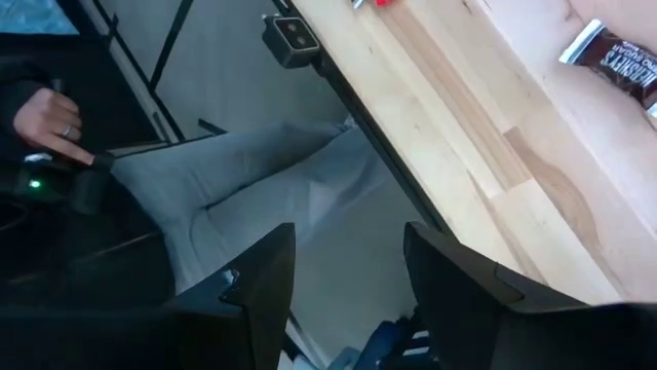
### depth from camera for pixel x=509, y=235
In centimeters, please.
32.2

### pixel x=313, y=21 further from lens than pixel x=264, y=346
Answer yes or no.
Yes

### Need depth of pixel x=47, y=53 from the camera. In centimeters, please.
202.9

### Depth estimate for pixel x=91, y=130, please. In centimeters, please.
204.5

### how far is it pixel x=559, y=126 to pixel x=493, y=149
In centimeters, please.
5.4

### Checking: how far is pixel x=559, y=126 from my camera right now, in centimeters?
26.9

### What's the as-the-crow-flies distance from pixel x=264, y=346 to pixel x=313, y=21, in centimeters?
36.9

